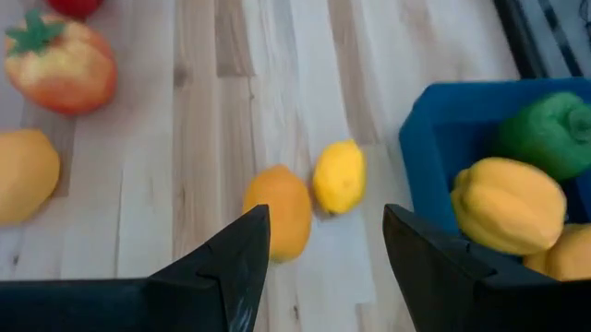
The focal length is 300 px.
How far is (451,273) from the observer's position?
67mm

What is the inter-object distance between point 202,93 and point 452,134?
0.27m

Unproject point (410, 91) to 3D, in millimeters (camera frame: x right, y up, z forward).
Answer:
(124, 88, 335)

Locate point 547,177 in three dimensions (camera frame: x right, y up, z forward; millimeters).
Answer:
(203, -7, 244)

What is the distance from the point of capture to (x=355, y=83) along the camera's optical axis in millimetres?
330

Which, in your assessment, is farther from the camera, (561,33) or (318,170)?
(561,33)

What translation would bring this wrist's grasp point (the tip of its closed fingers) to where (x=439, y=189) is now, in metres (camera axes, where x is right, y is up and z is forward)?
(0.101, 0.002, 0.131)

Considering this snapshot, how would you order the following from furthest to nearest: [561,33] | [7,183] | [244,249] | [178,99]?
1. [561,33]
2. [178,99]
3. [7,183]
4. [244,249]

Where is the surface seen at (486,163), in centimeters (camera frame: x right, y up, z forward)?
(16.1, 0.5, 25.7)

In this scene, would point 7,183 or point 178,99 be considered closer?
point 7,183

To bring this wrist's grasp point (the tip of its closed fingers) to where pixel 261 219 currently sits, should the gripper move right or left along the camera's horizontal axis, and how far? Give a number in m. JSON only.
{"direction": "left", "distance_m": 0.022}

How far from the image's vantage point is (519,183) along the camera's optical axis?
0.24m

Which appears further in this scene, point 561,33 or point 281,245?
point 561,33

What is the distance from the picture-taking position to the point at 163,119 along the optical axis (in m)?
0.29

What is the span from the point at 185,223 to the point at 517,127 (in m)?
0.31

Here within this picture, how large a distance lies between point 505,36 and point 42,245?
547 mm

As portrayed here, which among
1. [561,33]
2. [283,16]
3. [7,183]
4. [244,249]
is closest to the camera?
[244,249]

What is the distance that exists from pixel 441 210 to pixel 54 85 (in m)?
0.32

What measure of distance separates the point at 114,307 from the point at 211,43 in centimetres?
33.2

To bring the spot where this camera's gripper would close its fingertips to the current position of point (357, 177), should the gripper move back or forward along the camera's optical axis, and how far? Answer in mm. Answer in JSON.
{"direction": "forward", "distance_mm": 143}

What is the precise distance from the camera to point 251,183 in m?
0.24

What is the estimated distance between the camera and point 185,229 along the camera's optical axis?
0.865ft

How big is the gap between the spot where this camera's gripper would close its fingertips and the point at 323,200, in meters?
0.14

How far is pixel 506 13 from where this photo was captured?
0.38 m

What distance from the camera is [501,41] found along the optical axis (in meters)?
0.37

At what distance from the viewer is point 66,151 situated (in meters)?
0.27

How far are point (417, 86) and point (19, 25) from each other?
0.37 metres
